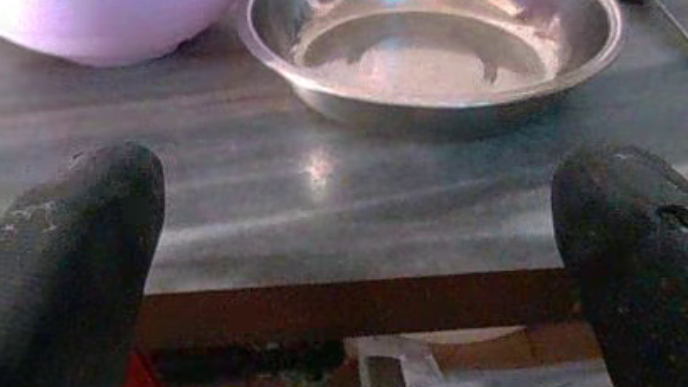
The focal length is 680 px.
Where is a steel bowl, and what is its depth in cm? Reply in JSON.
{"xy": [433, 34], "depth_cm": 29.2}
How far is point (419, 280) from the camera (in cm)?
21.0
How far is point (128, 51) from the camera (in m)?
0.263
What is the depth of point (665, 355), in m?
0.074
